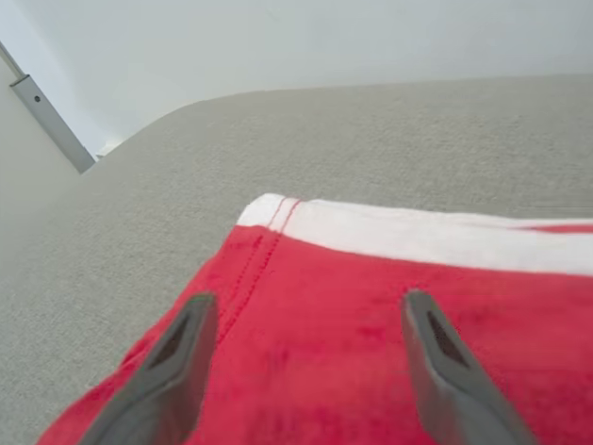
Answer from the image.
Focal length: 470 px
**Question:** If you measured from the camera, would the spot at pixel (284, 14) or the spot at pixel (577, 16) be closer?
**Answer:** the spot at pixel (577, 16)

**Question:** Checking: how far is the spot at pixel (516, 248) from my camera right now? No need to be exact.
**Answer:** The camera is 18 centimetres from the spot at pixel (516, 248).

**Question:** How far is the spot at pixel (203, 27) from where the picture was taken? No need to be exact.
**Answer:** Looks like 60 centimetres.

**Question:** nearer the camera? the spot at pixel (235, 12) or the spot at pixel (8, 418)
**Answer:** The spot at pixel (8, 418) is in front.

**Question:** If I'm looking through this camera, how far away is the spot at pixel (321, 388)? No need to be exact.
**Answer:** About 16 centimetres from the camera.

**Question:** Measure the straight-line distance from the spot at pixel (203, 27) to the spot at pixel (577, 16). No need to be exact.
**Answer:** Best guess: 42 centimetres.

